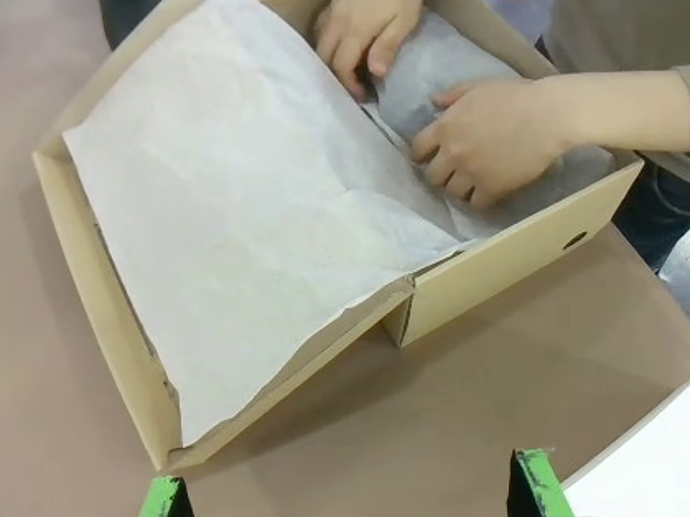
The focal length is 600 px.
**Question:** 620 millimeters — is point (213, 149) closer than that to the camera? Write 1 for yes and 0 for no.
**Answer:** 1

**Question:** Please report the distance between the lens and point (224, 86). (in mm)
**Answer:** 439 millimeters.

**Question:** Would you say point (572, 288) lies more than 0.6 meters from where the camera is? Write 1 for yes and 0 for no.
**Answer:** 0

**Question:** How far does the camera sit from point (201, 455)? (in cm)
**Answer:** That's 41.3 centimeters.

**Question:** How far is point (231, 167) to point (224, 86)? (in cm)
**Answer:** Just about 6.7 centimeters.

